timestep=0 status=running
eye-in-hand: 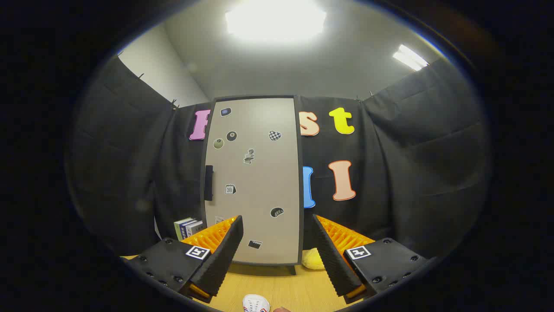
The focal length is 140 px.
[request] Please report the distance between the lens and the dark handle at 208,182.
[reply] Somewhere near 47.0 centimeters.
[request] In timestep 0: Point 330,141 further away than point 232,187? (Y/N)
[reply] Y
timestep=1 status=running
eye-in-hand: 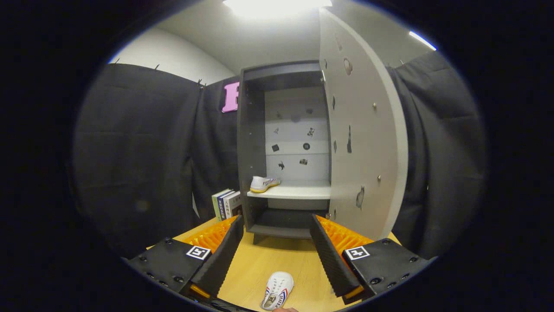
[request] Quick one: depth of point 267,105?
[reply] It's 75.1 centimeters away.
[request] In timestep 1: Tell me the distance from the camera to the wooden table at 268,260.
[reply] Roughly 44.0 centimeters from the viewpoint.
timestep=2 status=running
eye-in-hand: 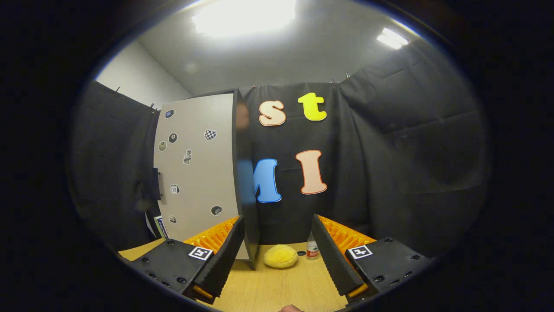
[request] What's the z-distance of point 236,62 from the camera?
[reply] It's about 125.6 centimeters away.
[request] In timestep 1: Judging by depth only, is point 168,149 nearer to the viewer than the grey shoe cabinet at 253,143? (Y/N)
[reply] N
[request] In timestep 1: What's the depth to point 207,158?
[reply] Maybe 89.2 centimeters.
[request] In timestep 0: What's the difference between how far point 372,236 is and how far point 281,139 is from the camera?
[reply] Point 372,236 is farther by 19.6 centimeters.
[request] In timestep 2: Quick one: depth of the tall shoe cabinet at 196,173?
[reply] Maybe 46.3 centimeters.
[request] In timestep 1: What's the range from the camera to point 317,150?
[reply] Its depth is about 71.2 centimeters.
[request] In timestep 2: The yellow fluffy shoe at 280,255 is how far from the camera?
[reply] The yellow fluffy shoe at 280,255 sits about 54.4 centimeters away.
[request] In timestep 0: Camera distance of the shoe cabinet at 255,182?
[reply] Its depth is about 48.8 centimeters.
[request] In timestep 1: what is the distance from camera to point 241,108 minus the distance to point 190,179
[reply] Roughly -38.6 centimeters.
